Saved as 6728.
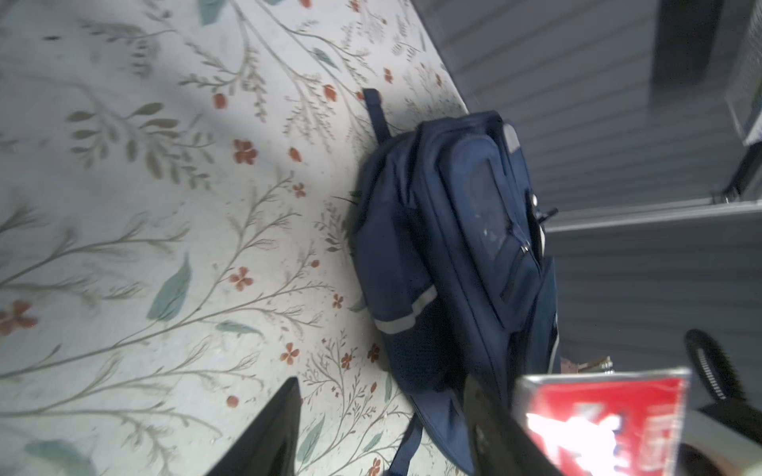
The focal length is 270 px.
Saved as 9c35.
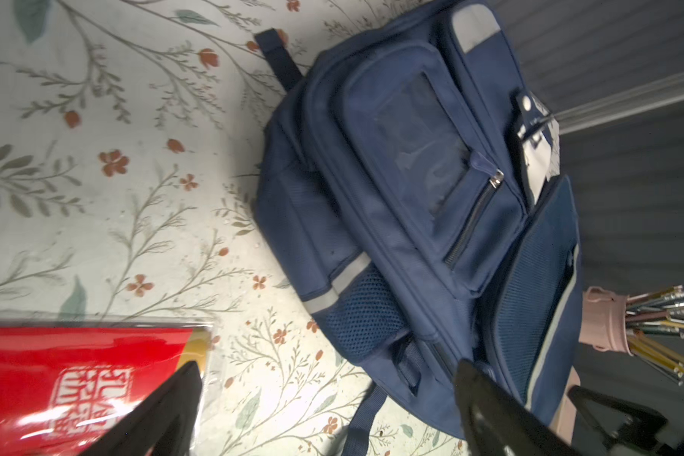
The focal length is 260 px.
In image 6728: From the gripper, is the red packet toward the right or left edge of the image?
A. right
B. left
A. right

